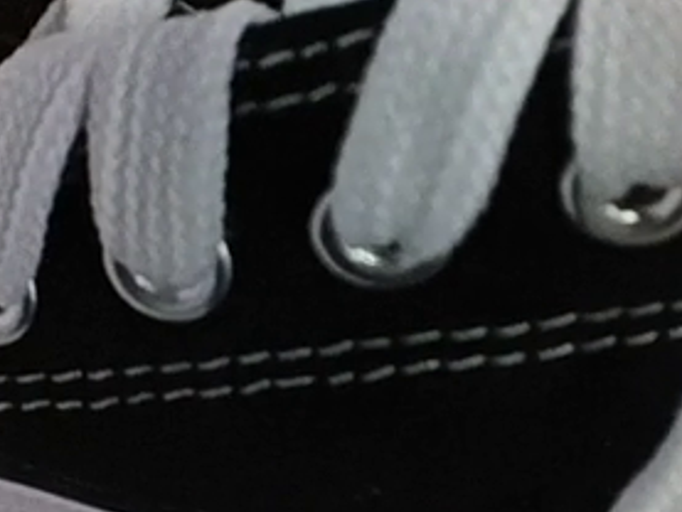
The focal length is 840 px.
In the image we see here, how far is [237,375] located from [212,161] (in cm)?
1.8

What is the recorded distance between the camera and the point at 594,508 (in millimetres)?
63

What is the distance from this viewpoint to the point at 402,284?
0.054 m

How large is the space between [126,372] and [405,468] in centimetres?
2.3

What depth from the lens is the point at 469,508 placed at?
0.065 m

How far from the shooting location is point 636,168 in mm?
46

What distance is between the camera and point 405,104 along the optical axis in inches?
1.84

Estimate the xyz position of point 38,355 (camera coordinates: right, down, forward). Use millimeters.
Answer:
(-24, 8, 64)

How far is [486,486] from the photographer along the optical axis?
0.064 meters

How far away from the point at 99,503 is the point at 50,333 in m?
0.020

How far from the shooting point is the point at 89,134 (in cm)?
5.5

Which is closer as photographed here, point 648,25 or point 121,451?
point 648,25

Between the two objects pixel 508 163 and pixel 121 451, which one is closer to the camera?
pixel 508 163

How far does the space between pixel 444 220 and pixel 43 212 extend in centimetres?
2.9

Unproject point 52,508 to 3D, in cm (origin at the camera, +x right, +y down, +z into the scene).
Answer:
(-3.8, 3.3, 10.2)

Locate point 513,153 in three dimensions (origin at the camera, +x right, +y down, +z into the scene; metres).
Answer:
(0.010, -0.006, 0.048)

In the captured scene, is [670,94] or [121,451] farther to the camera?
[121,451]

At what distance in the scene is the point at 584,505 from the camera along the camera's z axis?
0.208ft

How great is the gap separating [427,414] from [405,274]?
0.54 inches

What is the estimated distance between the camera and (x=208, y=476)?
0.068 meters

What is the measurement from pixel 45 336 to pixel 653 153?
46mm
